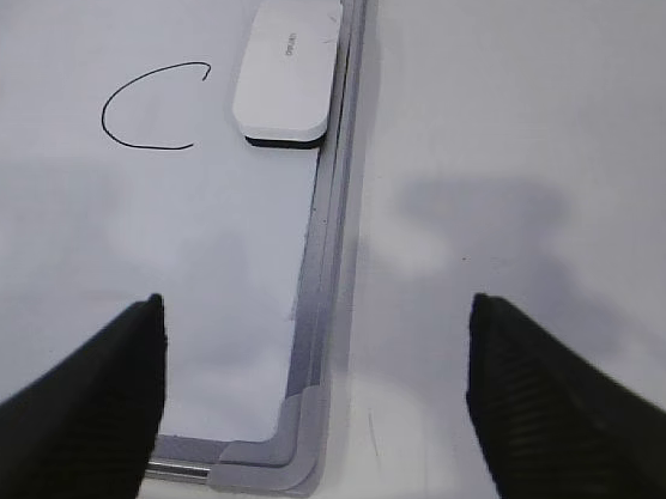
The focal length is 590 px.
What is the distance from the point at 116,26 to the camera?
447mm

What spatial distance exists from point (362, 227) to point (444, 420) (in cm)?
12.2

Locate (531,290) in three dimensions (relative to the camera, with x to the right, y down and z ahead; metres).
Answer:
(0.113, 0.023, 0.341)

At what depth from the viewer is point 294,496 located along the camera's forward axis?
281 millimetres

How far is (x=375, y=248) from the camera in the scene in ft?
1.174

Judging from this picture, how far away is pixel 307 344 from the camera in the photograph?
1.031ft

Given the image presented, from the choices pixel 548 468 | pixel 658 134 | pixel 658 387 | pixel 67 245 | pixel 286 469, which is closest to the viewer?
pixel 548 468

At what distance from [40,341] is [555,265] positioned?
11.46 inches

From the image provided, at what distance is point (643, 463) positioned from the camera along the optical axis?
69mm

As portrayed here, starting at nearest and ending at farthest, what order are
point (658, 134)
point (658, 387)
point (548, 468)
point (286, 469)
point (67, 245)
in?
1. point (548, 468)
2. point (286, 469)
3. point (658, 387)
4. point (67, 245)
5. point (658, 134)

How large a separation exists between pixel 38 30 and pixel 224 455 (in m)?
0.360

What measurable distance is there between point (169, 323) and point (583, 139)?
290 mm

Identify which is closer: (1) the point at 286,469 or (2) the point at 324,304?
(1) the point at 286,469

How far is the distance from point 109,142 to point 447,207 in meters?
0.227

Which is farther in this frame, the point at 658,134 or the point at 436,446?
the point at 658,134

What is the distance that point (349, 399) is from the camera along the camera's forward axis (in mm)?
313

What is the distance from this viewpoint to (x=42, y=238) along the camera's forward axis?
35.1 centimetres

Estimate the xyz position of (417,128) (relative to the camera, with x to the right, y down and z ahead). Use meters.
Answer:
(0.058, -0.084, 0.403)

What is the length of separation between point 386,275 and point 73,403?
27.6 cm

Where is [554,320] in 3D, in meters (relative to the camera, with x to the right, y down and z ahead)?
(0.122, 0.039, 0.332)

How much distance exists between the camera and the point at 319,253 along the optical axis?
344 millimetres

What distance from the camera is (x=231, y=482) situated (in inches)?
10.84

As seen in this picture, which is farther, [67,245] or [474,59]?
[474,59]
